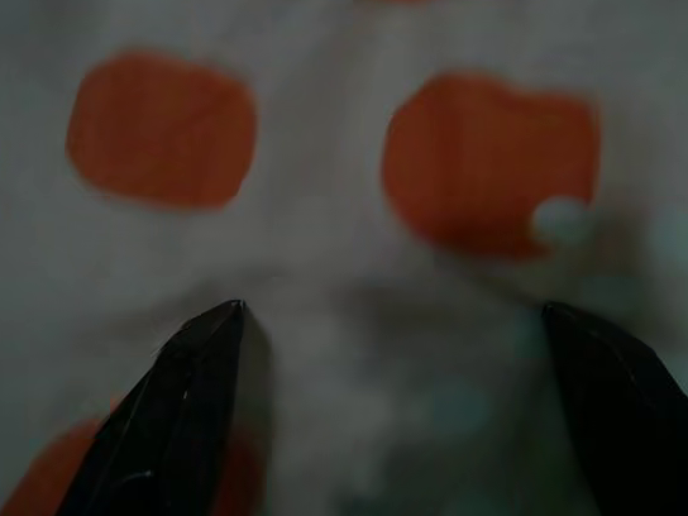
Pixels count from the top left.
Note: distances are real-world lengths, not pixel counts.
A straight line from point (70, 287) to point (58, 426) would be 1 inch long.
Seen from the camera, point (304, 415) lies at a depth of 4 inches.
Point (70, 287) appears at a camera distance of 4 inches.
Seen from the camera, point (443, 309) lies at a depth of 4 inches.
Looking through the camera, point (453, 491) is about 4 inches away.
